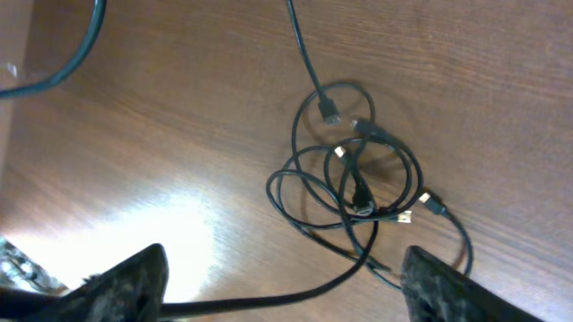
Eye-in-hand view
Query: Estimate, in the real 3D scene, the distance from the point at (151, 258) to the point at (175, 13).
1) 304 mm
2) 1382 mm
3) 834 mm
4) 503 mm
Result: 4) 503 mm
Query: What's the spatial distance between the point at (488, 18) and the point at (378, 166)?
1) 423 mm
2) 202 mm
Result: 2) 202 mm
Query: From the viewpoint of this shot, is the point at (175, 13) under 1100 mm away?
1) No
2) Yes
Result: 2) Yes
Query: What's the length of the vector from the point at (513, 130) to the point at (75, 216)?
1) 299 mm
2) 467 mm
3) 1136 mm
4) 728 mm
Result: 4) 728 mm
Query: How far does the camera sit from the point at (242, 273)?
1) 433 mm
2) 160 mm
3) 263 mm
Result: 1) 433 mm
